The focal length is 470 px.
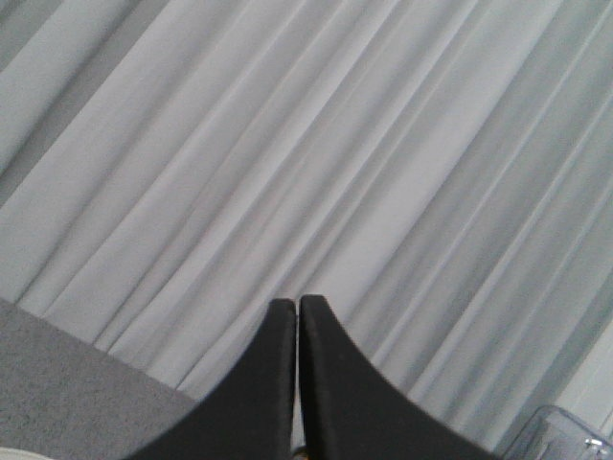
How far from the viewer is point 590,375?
1.100m

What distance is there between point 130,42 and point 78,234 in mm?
308

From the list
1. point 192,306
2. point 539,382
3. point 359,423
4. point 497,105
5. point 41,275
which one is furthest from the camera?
point 539,382

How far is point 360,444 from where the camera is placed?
2.39 inches

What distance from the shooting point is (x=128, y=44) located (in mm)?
718

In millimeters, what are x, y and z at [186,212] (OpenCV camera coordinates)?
(-182, 3, 794)

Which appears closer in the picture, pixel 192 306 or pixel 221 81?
pixel 221 81

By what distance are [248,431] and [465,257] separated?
0.957m

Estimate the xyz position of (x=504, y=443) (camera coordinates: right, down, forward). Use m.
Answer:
(0.452, 0.502, 1.030)

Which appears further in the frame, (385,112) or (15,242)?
(385,112)

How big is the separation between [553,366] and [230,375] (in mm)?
1169

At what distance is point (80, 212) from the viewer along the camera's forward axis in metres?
0.748

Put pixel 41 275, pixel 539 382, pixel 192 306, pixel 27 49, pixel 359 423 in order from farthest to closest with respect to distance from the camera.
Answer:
1. pixel 539 382
2. pixel 192 306
3. pixel 41 275
4. pixel 27 49
5. pixel 359 423

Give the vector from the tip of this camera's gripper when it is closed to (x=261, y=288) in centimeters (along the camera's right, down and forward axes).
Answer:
(-5.7, 10.6, 70.2)

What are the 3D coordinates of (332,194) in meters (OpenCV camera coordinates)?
(0.069, -0.030, 0.859)

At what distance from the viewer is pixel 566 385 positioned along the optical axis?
1.082 metres

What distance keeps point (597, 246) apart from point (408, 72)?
58.1cm

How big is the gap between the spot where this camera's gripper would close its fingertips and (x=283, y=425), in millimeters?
55

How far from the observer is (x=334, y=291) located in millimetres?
870

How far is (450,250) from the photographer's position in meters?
0.934

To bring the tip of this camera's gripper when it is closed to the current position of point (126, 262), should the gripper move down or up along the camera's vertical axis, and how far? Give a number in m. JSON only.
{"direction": "down", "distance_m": 0.052}

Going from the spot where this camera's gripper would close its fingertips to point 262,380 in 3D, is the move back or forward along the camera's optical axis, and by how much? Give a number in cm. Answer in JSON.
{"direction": "back", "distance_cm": 4.1}

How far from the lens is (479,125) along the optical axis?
0.916 m

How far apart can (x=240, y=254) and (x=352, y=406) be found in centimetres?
77.3

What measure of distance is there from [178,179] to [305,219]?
23.0 cm

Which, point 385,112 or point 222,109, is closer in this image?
point 222,109

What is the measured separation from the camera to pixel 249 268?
32.96 inches
